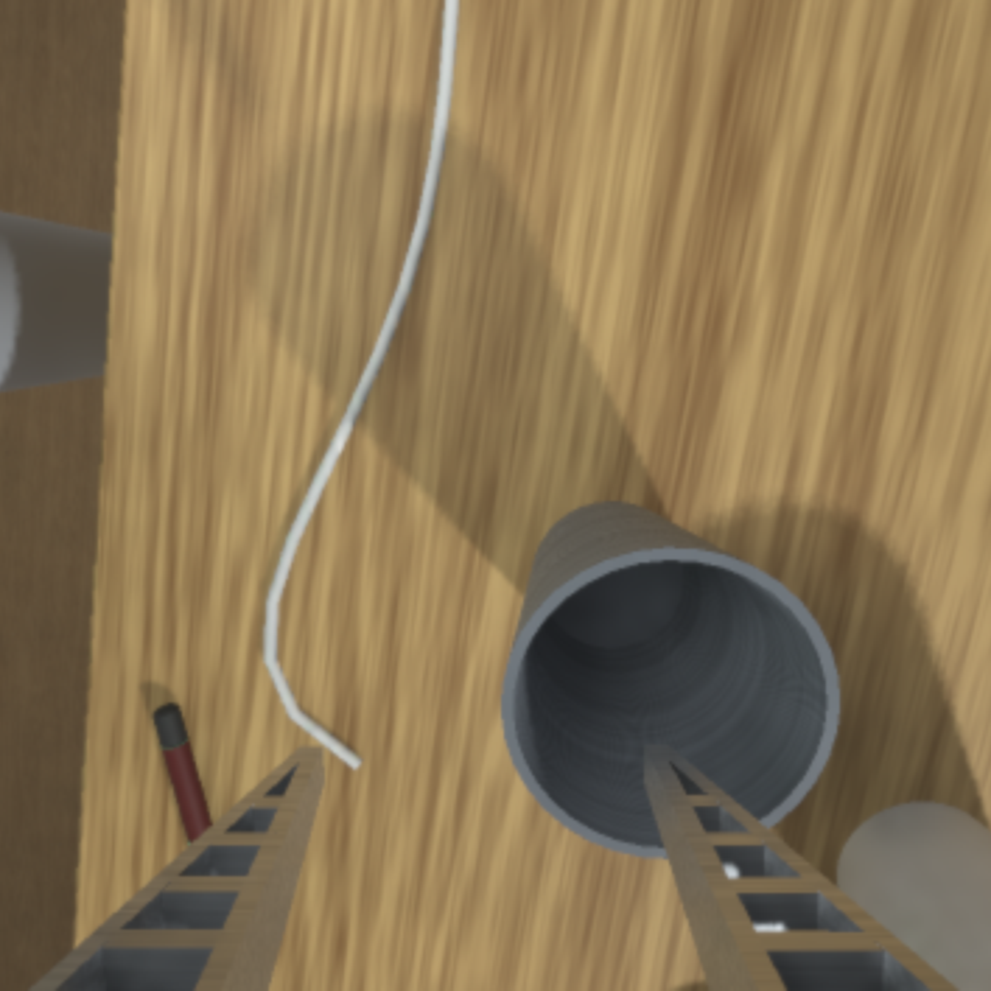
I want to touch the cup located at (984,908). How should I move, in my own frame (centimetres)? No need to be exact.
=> 15 cm right, 8 cm down, 7 cm forward
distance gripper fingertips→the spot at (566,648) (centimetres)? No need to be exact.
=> 12 cm
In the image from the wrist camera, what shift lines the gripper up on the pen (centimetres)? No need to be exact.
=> 11 cm left, 8 cm down
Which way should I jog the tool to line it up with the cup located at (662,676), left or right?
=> Right
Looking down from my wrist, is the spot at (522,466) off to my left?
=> Nope
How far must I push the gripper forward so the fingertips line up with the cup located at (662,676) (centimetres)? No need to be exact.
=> 10 cm
